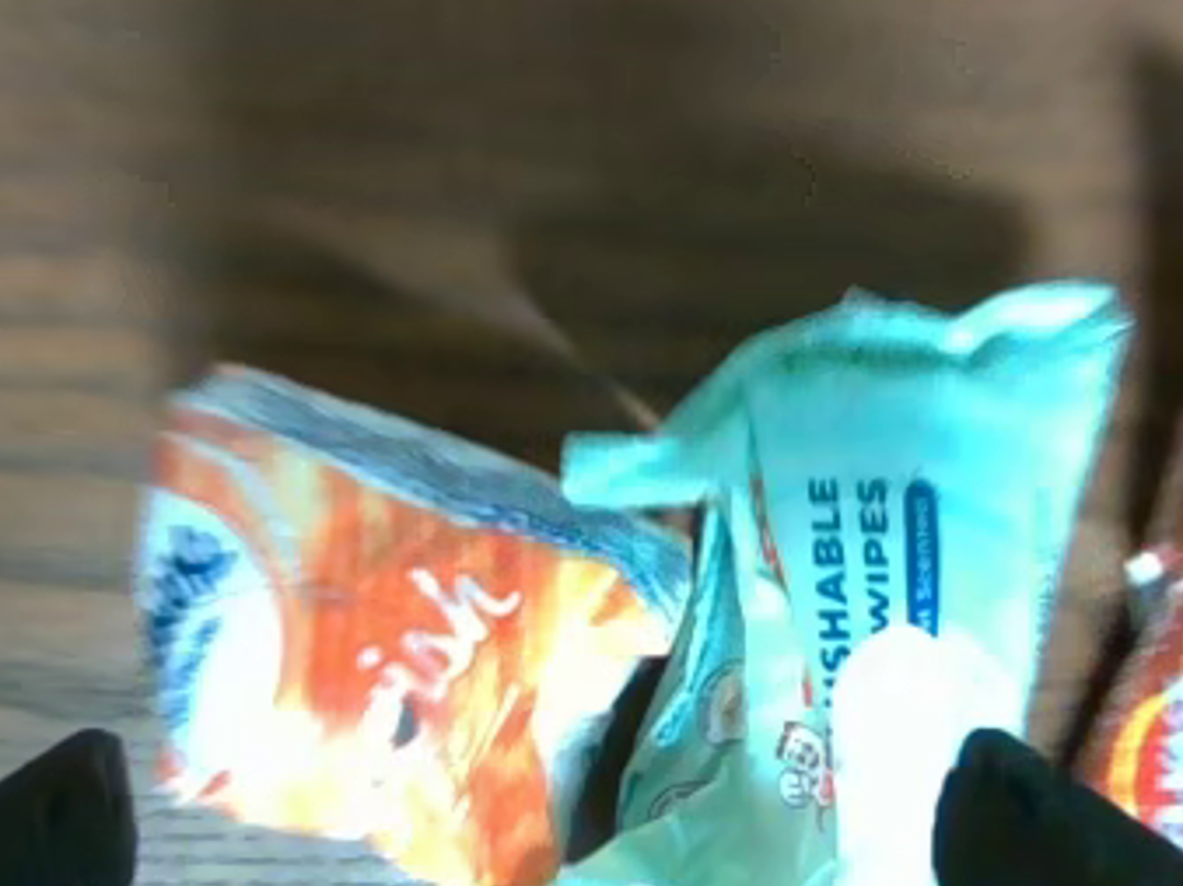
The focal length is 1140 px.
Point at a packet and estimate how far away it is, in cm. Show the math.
Pixel: (404, 618)
Opposite edges: (140, 559), (608, 715)
Apparent span = sqrt((608 - 140)**2 + (715 - 559)**2) = 493 px
Actual span ~ 6.2 cm
Distance from the camera = focal length * actual span / apparent span = 1140 * 6.2 / 493 = 14.3 cm
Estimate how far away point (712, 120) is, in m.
0.172
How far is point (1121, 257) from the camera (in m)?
0.178
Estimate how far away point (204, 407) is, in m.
0.136
